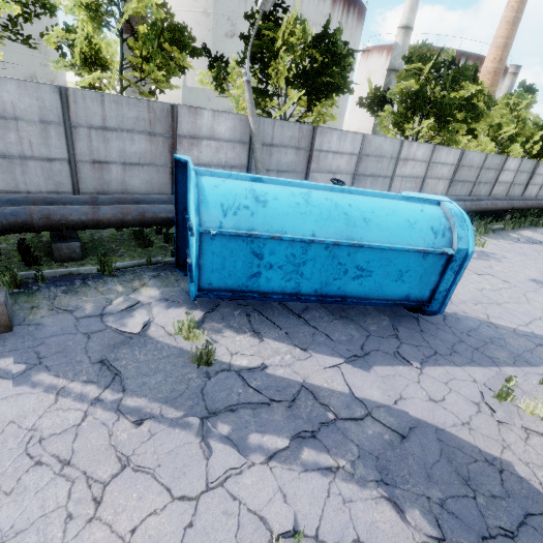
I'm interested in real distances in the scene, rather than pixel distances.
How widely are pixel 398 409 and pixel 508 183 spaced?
2704 centimetres

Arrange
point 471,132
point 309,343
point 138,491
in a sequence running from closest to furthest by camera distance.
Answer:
point 138,491 < point 309,343 < point 471,132

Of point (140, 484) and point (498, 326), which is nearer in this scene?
point (140, 484)

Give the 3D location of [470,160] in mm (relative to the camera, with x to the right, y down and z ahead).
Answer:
(12663, -7017, 20514)

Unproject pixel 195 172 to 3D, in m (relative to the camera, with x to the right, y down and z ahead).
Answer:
(-1.42, -1.88, 6.48)

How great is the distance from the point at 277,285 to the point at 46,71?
3274 inches

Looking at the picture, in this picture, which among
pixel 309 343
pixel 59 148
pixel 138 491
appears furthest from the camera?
pixel 59 148

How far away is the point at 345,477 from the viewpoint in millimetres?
4121

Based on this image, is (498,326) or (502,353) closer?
(502,353)

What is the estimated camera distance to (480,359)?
677cm

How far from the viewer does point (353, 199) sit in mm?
6787

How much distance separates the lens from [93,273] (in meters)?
8.04

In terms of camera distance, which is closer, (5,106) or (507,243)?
(5,106)

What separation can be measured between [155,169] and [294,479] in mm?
10258

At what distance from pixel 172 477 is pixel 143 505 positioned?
39 centimetres

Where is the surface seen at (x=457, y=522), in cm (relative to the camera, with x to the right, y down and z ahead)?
(223, 300, 373)

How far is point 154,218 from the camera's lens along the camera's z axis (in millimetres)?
8977

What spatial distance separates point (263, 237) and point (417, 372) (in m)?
3.91

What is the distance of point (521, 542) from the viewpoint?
3603mm

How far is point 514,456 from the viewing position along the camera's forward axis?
4.66m

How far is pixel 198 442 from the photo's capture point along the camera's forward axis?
14.3 feet

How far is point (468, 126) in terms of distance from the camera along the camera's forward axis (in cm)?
2143

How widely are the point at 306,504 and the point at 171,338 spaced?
3.56 meters
